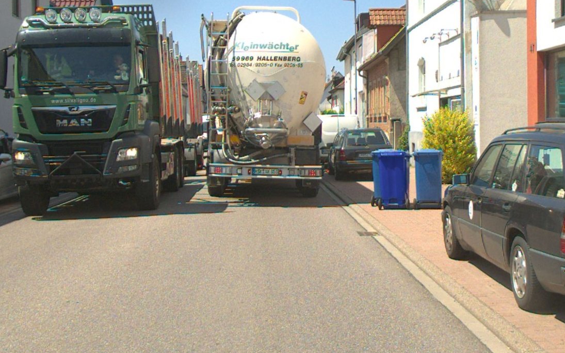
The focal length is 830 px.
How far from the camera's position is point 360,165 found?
23956mm

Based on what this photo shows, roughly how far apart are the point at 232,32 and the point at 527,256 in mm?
10462

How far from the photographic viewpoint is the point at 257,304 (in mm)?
7352

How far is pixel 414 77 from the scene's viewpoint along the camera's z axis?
1182 inches

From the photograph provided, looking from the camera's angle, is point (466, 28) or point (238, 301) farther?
point (466, 28)

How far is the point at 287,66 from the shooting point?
16175mm

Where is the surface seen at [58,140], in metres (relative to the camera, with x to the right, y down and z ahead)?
(-4.05, -0.63, 15.11)

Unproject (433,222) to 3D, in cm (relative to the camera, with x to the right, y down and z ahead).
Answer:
(239, 69, 1323)

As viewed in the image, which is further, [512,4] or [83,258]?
[512,4]

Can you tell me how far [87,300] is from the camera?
292 inches

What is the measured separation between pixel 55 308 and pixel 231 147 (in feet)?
31.2

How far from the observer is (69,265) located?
9605 mm

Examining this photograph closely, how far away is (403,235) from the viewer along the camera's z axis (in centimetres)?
1173

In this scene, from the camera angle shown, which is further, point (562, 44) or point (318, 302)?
point (562, 44)

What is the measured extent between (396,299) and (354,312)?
26.6 inches

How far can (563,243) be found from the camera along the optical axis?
20.1ft

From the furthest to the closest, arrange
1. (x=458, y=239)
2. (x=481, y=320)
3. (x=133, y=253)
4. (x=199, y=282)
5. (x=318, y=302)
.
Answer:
(x=133, y=253) → (x=458, y=239) → (x=199, y=282) → (x=318, y=302) → (x=481, y=320)

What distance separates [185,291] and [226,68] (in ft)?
29.4

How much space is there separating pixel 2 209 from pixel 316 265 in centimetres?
950

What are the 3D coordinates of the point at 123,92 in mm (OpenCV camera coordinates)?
(-2884, -1456, 15059)

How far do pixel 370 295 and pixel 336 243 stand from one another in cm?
341

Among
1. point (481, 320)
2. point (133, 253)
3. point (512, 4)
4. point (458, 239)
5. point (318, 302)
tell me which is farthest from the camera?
point (512, 4)

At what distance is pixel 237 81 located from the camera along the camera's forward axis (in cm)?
1624
